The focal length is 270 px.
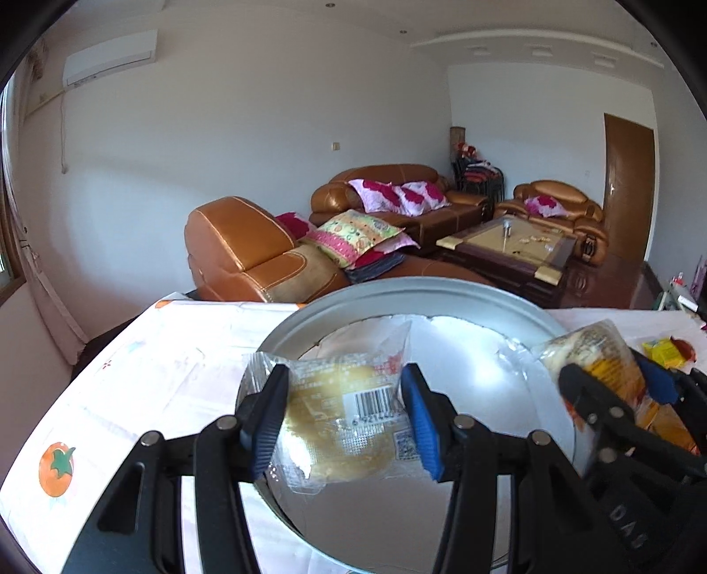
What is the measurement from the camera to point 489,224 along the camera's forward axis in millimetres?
1867

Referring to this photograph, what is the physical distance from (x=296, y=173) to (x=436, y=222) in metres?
1.360

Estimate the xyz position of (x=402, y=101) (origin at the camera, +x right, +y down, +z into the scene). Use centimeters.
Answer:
(75.1, -260.1, 275.1)

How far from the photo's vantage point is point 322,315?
0.258m

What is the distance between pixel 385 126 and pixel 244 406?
3448 mm

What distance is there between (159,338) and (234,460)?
1.171 ft

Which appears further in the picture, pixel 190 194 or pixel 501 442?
pixel 190 194

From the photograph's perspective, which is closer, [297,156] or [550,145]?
[297,156]

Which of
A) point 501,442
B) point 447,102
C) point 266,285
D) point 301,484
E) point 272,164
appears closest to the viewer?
point 501,442

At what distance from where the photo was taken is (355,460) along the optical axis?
0.094 meters

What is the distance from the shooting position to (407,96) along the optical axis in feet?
9.044

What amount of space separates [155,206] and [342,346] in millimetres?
2100

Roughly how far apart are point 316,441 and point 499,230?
2062 mm

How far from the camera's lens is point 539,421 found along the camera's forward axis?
167mm

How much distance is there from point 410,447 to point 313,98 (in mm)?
2861

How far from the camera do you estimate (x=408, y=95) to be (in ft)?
9.088

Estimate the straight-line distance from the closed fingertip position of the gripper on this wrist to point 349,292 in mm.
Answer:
142

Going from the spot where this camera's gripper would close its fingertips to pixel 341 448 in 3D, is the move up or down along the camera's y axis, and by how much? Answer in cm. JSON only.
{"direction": "down", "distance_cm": 2.3}

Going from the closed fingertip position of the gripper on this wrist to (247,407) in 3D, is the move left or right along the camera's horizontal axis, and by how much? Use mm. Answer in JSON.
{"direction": "left", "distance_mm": 33}

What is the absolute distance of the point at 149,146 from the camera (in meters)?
1.369

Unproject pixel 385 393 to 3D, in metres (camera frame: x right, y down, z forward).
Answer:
(0.016, 0.036, 0.103)

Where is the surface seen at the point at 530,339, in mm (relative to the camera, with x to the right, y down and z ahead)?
(182, 37, 218)

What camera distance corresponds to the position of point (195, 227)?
124.7cm

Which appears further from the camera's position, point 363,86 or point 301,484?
point 363,86

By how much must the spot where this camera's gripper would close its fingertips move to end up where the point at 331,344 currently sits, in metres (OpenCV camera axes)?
(-0.014, 0.008, 0.140)

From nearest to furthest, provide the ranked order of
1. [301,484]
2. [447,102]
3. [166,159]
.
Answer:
[301,484], [166,159], [447,102]

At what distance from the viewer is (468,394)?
8.30 inches
